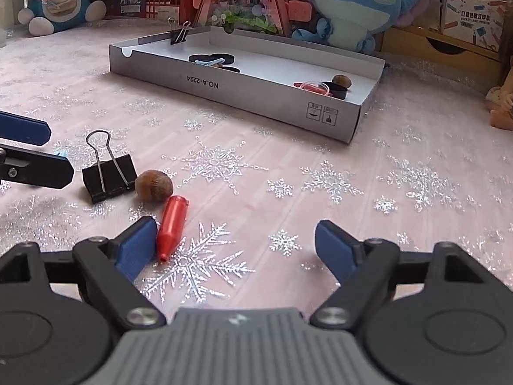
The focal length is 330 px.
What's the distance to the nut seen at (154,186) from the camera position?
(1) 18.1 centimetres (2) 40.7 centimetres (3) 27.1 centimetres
1

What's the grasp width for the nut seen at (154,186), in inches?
0.9 inches

